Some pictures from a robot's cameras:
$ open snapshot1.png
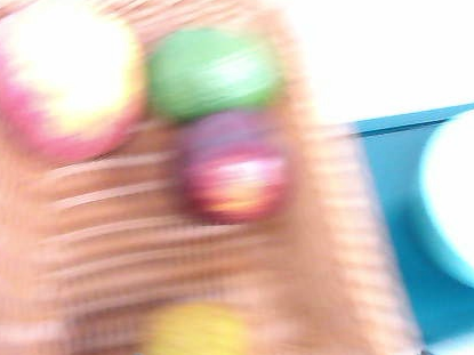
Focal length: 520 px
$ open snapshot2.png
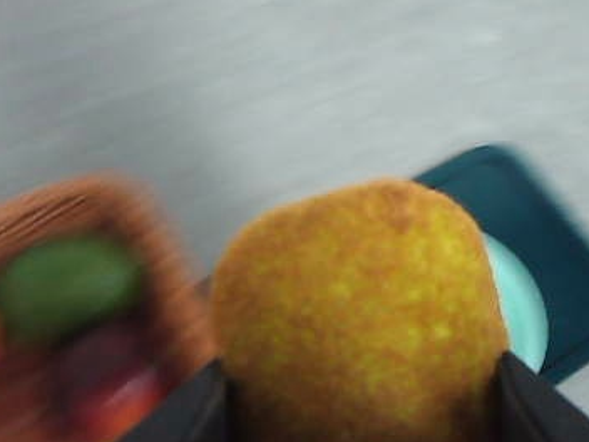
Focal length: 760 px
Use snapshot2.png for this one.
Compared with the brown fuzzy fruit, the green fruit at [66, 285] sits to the left in the photo.
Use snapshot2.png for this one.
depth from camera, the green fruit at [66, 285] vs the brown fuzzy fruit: farther
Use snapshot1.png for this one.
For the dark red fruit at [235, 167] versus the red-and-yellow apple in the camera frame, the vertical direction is down.
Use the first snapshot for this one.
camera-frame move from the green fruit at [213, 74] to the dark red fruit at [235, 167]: 0.014 metres right, 0.053 metres down and 0.021 metres back
